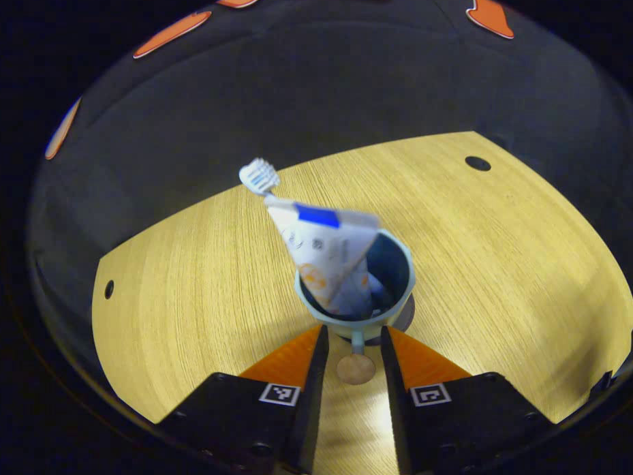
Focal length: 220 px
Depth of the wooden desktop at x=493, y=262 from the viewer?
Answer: 24.3 centimeters
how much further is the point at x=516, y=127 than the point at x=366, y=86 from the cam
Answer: 10.0 centimeters
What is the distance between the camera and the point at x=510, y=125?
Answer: 37.2 centimeters
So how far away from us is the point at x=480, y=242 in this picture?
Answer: 27.0 centimeters
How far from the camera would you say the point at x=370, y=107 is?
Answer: 32.2 centimeters
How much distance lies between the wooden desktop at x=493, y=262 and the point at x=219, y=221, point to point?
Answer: 49.2 centimeters
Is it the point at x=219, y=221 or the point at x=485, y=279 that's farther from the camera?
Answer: the point at x=219, y=221
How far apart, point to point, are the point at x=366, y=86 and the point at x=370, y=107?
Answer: 5.0 centimeters
